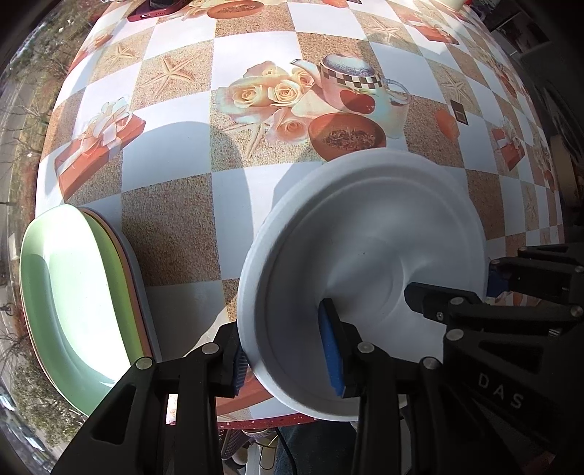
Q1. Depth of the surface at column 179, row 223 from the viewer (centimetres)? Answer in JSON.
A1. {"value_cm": 13.4}

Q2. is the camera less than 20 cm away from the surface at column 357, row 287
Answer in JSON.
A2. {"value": true}

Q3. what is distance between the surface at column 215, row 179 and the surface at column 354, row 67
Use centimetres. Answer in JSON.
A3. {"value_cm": 14.5}

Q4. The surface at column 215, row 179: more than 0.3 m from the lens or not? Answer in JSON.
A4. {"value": false}

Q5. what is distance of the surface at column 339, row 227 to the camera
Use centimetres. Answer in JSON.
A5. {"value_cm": 10.1}

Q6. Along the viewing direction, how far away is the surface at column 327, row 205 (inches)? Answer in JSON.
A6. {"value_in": 3.6}

